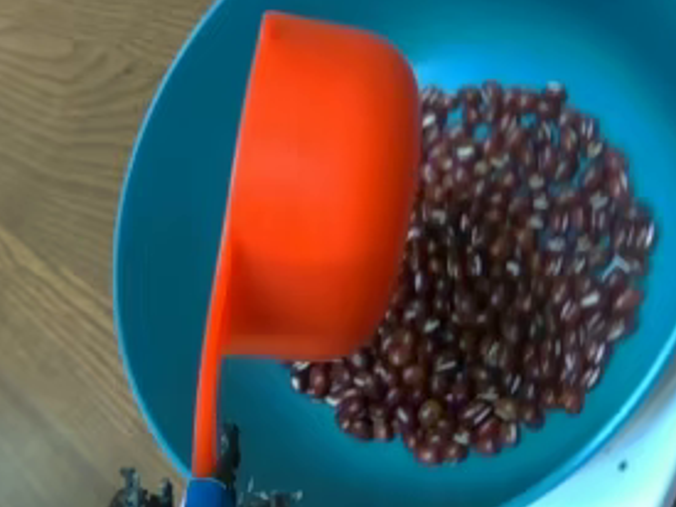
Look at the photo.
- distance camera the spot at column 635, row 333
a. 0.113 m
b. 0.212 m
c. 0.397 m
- b
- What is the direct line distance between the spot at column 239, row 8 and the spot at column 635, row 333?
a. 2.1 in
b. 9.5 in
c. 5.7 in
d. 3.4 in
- c
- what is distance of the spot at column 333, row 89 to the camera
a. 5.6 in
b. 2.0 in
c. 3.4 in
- a
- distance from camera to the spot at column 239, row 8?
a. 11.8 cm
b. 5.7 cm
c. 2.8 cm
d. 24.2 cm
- d
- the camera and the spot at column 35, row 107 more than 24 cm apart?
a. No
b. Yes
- b
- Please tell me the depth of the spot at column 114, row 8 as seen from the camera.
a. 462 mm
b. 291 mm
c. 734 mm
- a
